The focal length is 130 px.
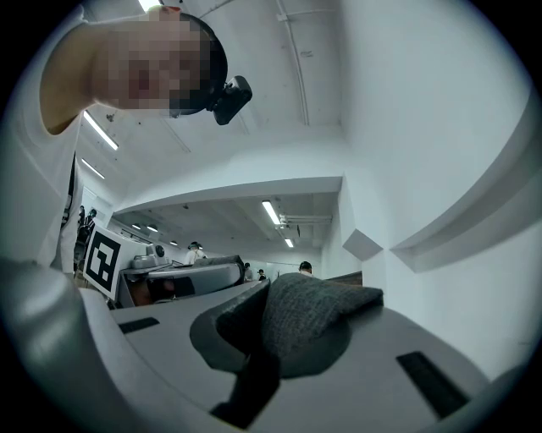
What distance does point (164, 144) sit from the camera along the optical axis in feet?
7.536

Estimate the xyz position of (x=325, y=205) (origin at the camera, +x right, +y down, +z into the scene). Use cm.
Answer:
(138.1, -31.8, 307.1)

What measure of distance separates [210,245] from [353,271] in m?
6.148

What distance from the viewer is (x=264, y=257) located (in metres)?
5.266

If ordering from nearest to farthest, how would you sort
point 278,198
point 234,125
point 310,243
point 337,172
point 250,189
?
point 337,172
point 250,189
point 234,125
point 278,198
point 310,243

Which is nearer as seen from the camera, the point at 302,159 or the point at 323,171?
the point at 323,171

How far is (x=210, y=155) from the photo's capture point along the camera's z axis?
2042mm

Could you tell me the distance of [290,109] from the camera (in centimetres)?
155.0

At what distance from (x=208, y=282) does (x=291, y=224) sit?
377.3 centimetres

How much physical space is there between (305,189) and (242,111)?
1523mm

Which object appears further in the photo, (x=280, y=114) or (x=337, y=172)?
(x=280, y=114)

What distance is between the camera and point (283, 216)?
11.036ft

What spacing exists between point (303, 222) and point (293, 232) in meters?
1.072

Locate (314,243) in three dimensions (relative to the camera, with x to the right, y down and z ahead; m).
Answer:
(1.870, 1.091, 5.250)

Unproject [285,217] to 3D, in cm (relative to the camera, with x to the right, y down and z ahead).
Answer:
(39.9, -1.9, 338.3)

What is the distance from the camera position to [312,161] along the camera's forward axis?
1.234 m

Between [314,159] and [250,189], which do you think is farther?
[250,189]

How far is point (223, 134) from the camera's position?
2113 millimetres

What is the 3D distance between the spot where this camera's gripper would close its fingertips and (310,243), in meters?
5.473

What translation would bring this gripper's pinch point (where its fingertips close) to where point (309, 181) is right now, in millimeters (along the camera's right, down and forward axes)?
(384, -415, 1084)

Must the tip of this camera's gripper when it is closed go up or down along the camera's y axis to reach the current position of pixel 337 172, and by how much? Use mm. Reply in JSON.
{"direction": "up", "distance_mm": 486}

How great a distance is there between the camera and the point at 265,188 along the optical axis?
1.398m

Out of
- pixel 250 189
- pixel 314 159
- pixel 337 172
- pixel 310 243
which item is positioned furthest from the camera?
pixel 310 243

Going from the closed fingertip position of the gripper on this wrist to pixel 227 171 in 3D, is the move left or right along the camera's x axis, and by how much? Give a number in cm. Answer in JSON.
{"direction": "left", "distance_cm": 57.9}

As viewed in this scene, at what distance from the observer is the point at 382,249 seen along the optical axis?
0.598 m

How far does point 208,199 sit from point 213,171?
16.71 inches

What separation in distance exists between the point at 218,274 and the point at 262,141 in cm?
195.4
